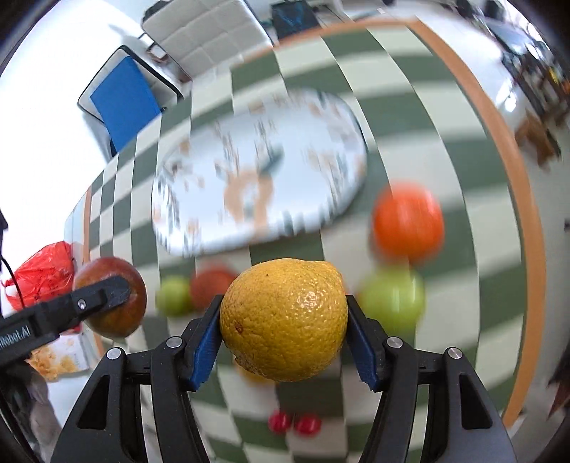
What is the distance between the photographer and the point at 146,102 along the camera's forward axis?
629 mm

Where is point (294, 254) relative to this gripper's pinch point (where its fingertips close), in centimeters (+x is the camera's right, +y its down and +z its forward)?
(1.0, -2.4, 9.9)

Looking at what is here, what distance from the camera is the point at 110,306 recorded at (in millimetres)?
98

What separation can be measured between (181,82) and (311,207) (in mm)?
2006

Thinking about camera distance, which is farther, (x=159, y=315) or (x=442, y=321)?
(x=159, y=315)

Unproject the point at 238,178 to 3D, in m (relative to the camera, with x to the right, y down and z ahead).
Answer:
(-0.052, -0.075, 0.248)

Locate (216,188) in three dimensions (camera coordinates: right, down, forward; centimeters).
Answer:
(-8.2, -6.6, 25.8)

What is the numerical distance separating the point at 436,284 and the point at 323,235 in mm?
129

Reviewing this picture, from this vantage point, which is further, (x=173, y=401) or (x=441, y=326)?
(x=441, y=326)

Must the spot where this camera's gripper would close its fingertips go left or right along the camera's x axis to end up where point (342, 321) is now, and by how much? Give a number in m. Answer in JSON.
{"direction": "right", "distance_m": 0.027}

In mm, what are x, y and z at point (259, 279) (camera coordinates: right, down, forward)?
(-10, 16, 94)

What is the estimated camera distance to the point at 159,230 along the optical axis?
0.263 meters

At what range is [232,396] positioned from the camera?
0.243 m

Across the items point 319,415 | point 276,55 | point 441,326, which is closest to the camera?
point 441,326

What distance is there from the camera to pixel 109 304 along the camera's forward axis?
97mm

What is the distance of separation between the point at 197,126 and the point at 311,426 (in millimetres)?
443

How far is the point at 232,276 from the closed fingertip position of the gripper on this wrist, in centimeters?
10.3

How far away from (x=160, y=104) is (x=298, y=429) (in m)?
1.246

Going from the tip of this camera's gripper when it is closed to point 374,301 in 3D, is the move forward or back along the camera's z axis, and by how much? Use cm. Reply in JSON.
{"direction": "forward", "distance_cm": 3.2}

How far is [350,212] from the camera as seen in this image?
0.212 meters

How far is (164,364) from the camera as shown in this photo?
62mm

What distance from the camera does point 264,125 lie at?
9.26 inches

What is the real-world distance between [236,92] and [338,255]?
0.279m

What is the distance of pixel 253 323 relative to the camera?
8.5 centimetres

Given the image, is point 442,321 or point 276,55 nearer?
point 442,321

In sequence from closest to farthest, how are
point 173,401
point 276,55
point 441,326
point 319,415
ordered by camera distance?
1. point 173,401
2. point 441,326
3. point 319,415
4. point 276,55
